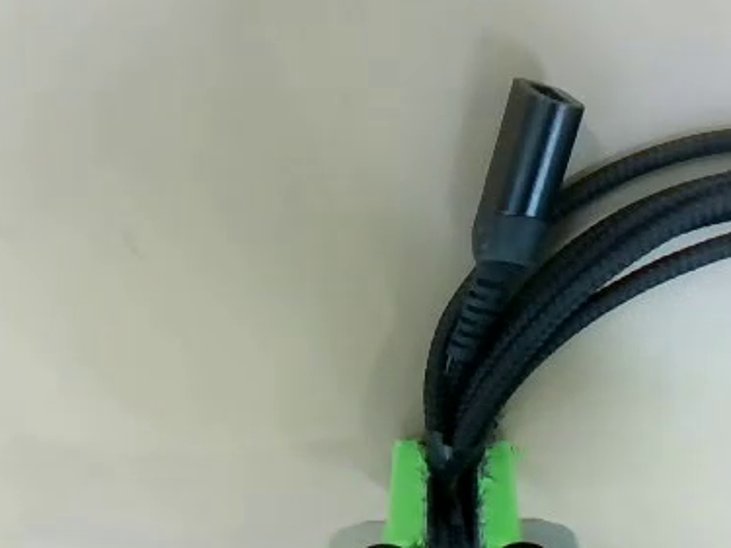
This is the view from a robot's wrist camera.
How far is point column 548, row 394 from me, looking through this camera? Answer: 15.0 cm
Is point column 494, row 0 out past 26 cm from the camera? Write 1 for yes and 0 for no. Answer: 0
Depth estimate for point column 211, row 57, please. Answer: 13.0 cm
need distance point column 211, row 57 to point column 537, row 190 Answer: 6.7 cm
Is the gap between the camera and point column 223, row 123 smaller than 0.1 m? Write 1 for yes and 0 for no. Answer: 0
